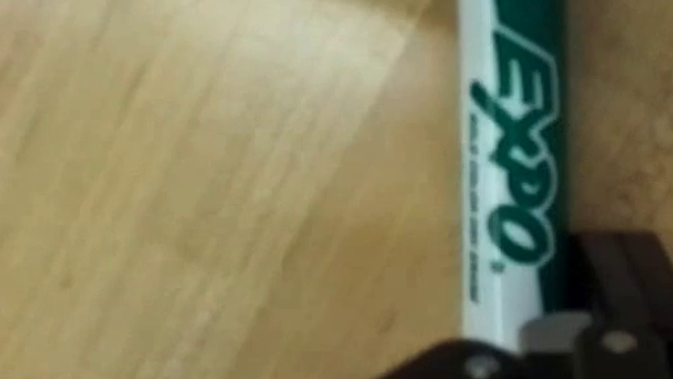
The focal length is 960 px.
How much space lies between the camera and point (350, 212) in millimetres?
168

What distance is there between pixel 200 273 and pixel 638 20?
87 millimetres

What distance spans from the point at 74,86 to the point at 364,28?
0.050 metres

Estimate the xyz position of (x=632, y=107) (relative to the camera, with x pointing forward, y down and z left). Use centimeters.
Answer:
(15.9, -1.4, -5.0)

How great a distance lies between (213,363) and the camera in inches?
6.97

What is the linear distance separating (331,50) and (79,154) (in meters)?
0.047

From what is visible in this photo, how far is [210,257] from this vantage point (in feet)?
0.567

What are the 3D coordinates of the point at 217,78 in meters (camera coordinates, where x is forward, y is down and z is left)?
(0.166, -0.019, 0.020)

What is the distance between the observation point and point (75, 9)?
0.547ft

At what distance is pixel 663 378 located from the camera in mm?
113

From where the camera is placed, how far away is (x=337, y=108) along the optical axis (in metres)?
0.165

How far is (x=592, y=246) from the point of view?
0.154 metres

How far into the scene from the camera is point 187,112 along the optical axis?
0.168 m

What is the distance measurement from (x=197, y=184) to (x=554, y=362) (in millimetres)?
73

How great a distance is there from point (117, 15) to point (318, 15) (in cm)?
3.3

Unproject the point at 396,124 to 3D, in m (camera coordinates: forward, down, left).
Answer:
(0.164, -0.011, -0.010)

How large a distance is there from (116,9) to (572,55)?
0.250 ft

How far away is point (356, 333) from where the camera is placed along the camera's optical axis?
173mm
